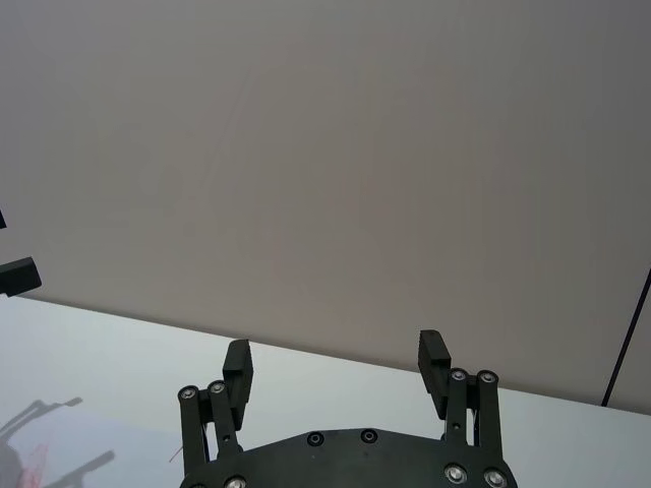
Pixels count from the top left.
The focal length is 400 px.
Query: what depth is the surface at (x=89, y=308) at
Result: About 21.3 inches from the camera.
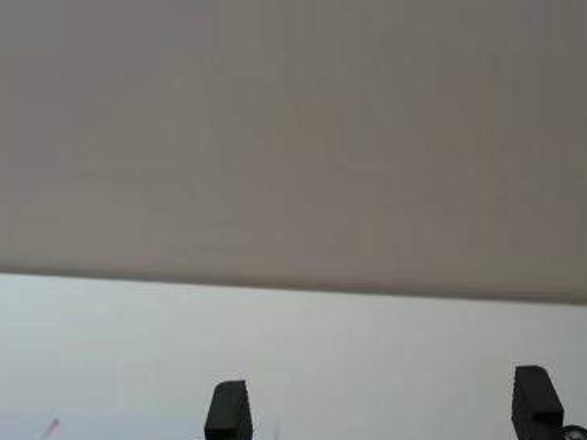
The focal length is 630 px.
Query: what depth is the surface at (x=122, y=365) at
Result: About 15.2 inches from the camera.
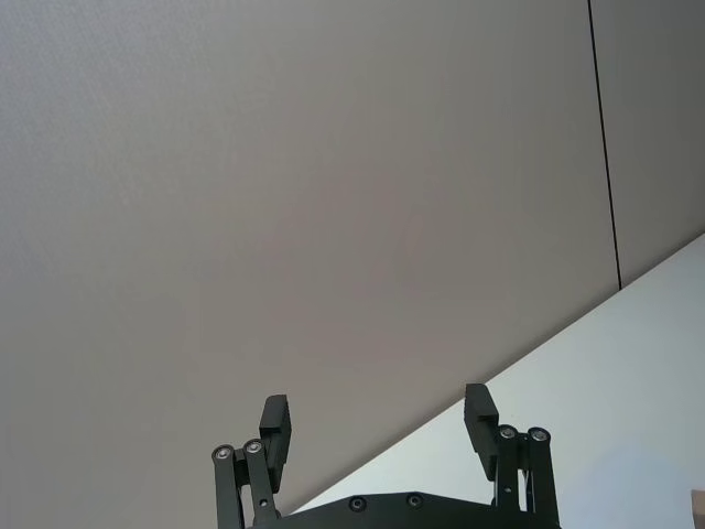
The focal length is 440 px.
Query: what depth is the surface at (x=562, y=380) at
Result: About 14.5 inches from the camera.
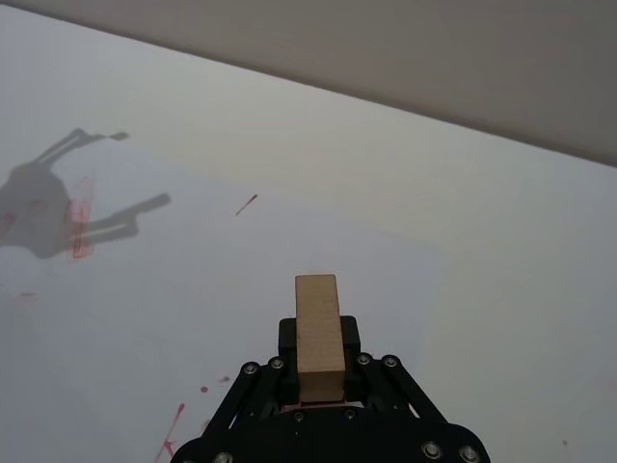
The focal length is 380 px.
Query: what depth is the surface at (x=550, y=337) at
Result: About 7.5 inches from the camera.
